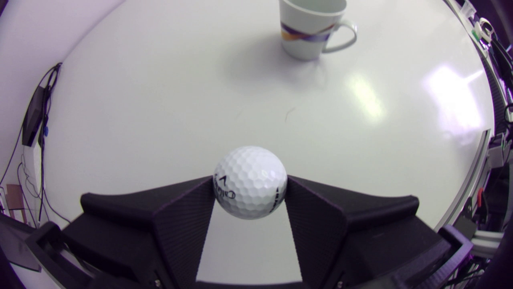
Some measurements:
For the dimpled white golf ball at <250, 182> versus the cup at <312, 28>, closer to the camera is the dimpled white golf ball.
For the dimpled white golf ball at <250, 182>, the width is 4.9 cm.
